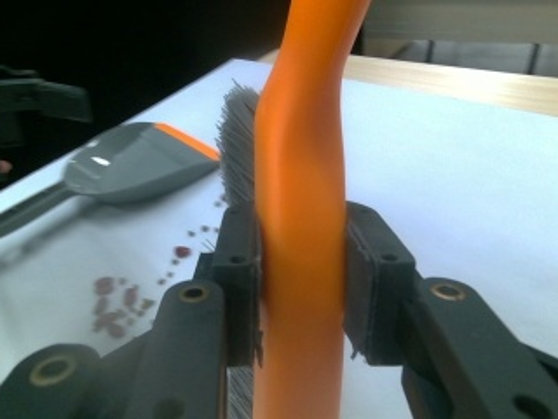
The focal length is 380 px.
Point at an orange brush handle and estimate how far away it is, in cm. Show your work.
Location: (300, 177)
Edge pixels: (256, 205), (343, 211)
Size in pixels = sqrt((343 - 256)^2 + (211 - 205)^2) = 87 px
Real size: about 2.0 cm
Distance from the camera = focal length * real size / size in pixels = 380 * 2.0 / 87 = 8.7 cm
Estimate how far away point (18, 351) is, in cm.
28.7
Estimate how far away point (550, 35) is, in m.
1.144
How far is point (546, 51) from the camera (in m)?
1.498
